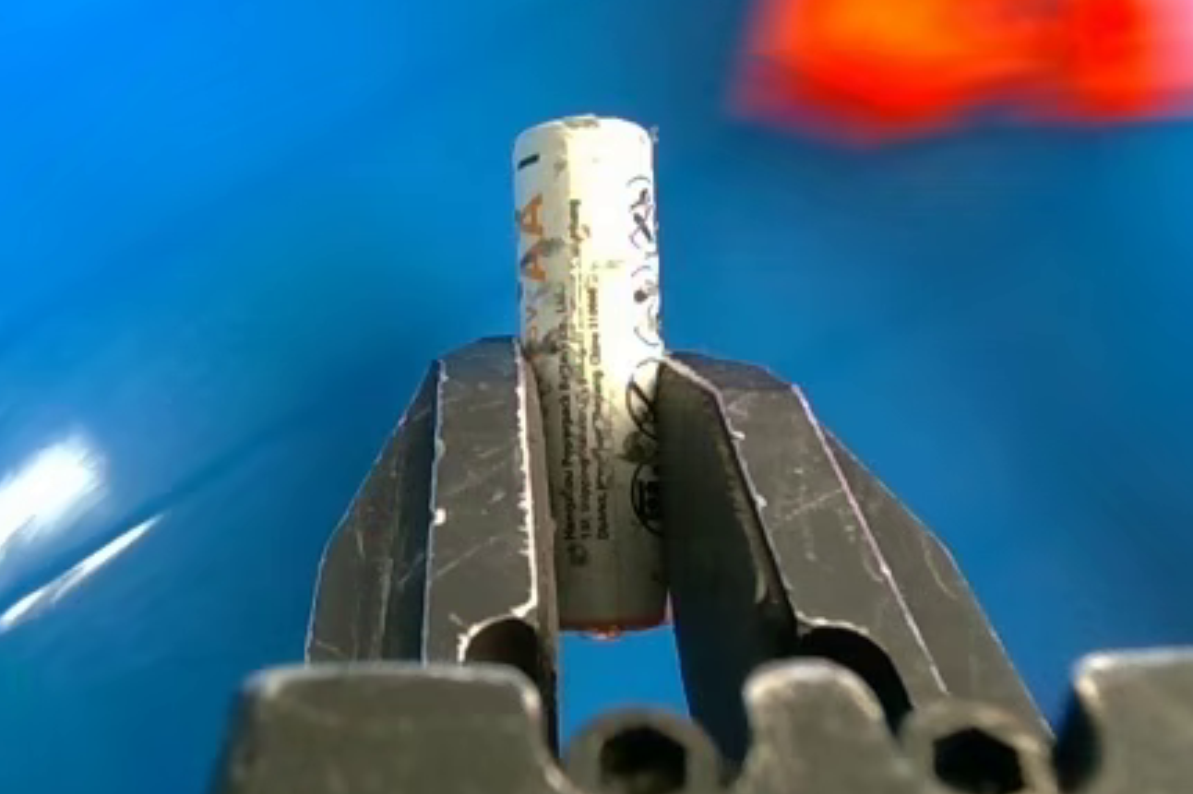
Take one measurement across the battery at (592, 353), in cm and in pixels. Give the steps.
Real size ≈ 4.7 cm
Edge pixels: (580, 116), (607, 628)
Size in pixels = √((607 − 580)² + (628 − 116)²) = 513 px
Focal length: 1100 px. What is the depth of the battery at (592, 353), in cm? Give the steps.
Depth = focal length × real size / size in pixels = 1100 × 4.7 / 513 = 10.1 cm
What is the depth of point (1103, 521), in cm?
12.3
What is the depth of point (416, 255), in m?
0.13
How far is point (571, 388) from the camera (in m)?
0.10
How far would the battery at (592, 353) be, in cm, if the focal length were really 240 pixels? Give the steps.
Depth = focal length × real size / size in pixels = 240 × 4.7 / 513 = 2.2 cm
